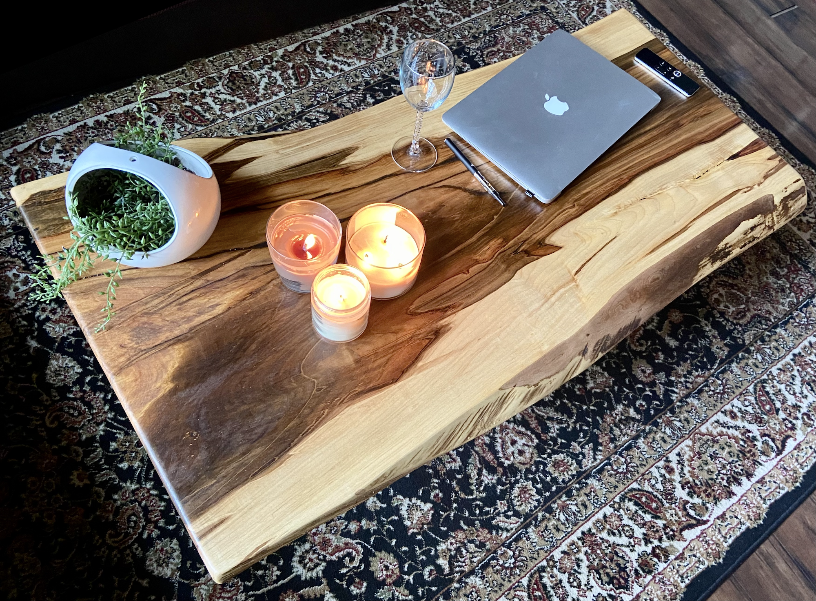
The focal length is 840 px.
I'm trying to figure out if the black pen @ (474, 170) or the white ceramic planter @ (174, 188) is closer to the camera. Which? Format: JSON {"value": "white ceramic planter"}
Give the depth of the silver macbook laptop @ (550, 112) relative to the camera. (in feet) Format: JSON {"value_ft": 4.1}
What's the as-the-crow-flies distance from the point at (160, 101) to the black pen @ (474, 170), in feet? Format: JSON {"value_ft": 2.6}
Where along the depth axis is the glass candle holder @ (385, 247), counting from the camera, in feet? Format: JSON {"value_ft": 3.6}
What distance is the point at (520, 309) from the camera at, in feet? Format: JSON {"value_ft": 3.7}
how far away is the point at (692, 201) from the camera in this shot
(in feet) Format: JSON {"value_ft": 4.1}
